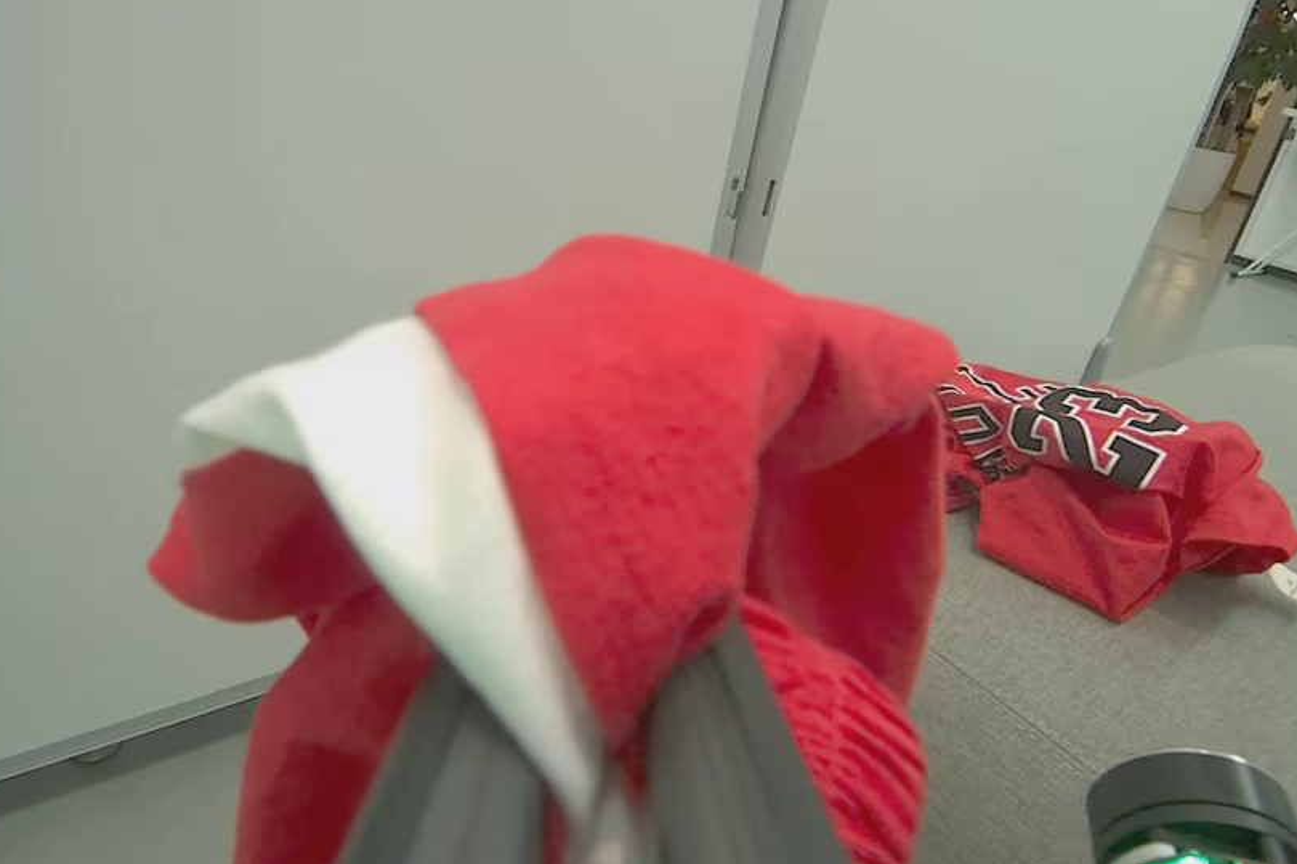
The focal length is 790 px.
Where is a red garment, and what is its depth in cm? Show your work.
Position in the image: (1121, 492)
Endpoints: (1083, 601), (1141, 398)
Size in the image = √((1141 - 1083)² + (601 - 398)²) = 211 px
Actual size ≈ 12.6 cm
Distance = focal length · actual size / size in the image = 790 · 12.6 / 211 = 47.2 cm
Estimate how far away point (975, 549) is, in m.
0.48
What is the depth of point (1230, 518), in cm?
40.4
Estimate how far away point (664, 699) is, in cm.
6.8
